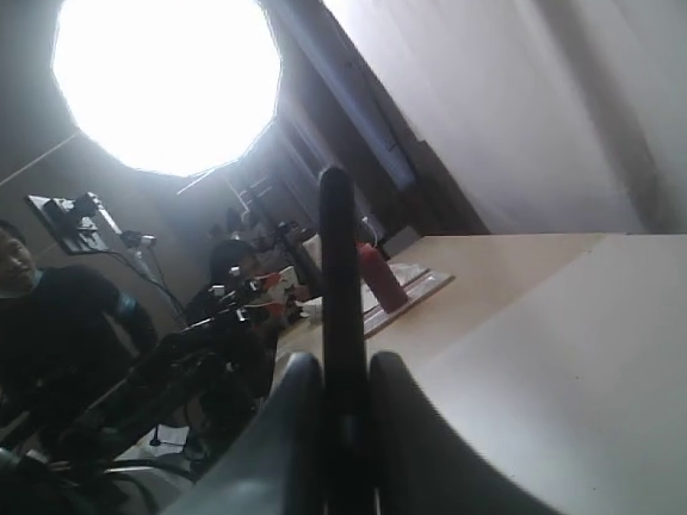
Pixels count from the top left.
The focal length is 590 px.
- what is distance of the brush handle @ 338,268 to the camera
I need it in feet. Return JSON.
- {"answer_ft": 0.4}
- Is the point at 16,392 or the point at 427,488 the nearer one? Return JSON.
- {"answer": "point at 427,488"}
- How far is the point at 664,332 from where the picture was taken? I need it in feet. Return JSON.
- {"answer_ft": 1.9}
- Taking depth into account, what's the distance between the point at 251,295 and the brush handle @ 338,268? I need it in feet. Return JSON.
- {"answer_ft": 5.7}
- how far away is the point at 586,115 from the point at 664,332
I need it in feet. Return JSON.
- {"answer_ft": 1.9}
